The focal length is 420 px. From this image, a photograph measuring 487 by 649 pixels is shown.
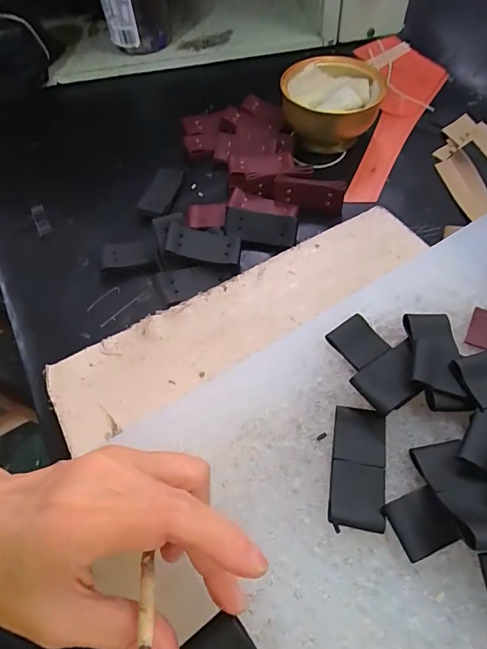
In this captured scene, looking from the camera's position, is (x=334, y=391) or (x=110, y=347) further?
(x=110, y=347)

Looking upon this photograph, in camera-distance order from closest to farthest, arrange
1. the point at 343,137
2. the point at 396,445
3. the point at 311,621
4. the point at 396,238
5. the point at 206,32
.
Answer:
the point at 311,621
the point at 396,445
the point at 396,238
the point at 343,137
the point at 206,32

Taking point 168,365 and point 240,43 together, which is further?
point 240,43

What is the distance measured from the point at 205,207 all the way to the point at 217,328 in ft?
0.50

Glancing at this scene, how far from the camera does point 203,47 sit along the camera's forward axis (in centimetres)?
56.4

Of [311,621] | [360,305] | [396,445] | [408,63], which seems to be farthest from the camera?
[408,63]

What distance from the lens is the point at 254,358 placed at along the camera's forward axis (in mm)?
263

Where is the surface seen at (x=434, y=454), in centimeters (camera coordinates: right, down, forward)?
(9.9, 6.8, 21.4)

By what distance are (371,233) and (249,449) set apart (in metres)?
0.21

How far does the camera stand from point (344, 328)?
26.2cm

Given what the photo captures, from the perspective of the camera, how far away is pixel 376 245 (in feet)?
1.10

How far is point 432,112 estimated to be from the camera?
46.5 centimetres

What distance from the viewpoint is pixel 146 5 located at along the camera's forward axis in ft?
1.71

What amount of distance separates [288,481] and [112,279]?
230mm

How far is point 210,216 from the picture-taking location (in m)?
0.39

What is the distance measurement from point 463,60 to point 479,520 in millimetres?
541

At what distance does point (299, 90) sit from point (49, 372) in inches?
14.47

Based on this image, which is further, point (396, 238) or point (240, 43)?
point (240, 43)

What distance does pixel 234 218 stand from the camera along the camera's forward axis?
14.60 inches

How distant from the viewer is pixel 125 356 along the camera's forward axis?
0.29m

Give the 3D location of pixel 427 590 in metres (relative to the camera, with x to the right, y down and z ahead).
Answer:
(0.084, 0.122, 0.188)

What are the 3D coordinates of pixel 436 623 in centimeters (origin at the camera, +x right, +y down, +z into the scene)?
(8.5, 13.2, 18.2)

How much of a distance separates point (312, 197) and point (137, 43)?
0.36m
